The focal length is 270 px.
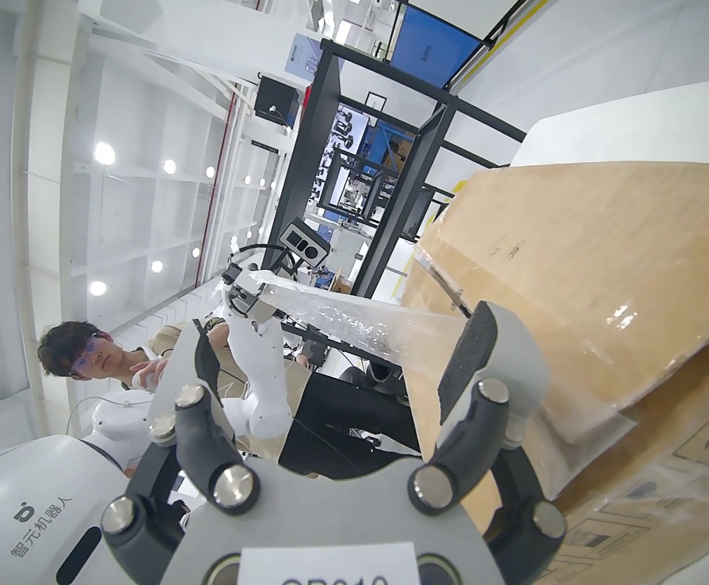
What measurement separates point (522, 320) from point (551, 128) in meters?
0.506

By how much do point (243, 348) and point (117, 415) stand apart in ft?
0.847

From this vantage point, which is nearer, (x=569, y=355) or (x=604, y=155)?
(x=569, y=355)

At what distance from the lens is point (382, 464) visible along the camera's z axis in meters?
0.927

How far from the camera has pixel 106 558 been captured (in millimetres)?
293

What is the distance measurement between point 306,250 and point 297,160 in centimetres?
50.4

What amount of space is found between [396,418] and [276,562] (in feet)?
3.502

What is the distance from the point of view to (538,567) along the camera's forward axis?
0.179 ft

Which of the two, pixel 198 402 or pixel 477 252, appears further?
pixel 477 252

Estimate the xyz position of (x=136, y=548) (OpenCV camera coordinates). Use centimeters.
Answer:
(-4.5, 5.6, 5.4)

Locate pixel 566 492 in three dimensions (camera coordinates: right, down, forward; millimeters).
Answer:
(95, 85, 106)

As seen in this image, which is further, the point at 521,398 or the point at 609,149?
the point at 609,149

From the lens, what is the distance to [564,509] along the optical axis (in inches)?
4.14

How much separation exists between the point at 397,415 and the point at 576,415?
0.999 m

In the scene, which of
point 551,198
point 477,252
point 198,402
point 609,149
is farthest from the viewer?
point 609,149

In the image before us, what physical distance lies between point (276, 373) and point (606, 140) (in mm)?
647

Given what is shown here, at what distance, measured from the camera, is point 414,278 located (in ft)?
1.260

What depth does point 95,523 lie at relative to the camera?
307 millimetres

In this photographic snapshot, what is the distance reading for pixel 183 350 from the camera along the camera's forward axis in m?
0.096

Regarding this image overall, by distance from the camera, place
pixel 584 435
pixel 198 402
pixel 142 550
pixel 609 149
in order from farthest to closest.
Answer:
1. pixel 609 149
2. pixel 584 435
3. pixel 198 402
4. pixel 142 550

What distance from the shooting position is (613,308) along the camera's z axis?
110mm

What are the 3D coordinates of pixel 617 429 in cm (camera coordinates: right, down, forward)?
(10.2, 5.1, 9.2)

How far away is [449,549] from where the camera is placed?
4.8 cm
